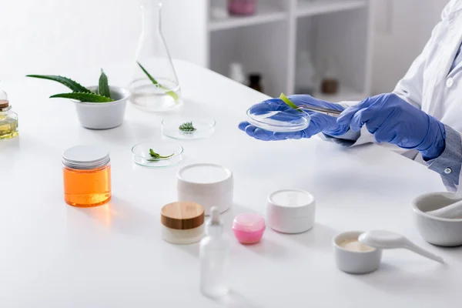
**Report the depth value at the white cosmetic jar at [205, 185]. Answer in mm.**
1358 mm.

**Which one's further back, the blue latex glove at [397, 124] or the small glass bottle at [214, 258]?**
The blue latex glove is deeper.

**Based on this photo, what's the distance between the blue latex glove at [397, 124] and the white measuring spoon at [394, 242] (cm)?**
roughly 27.8 cm

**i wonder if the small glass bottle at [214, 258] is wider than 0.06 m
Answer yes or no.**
No

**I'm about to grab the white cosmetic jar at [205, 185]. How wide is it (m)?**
Close to 0.076 m.

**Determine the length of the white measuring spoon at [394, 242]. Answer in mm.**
That's around 103 mm.

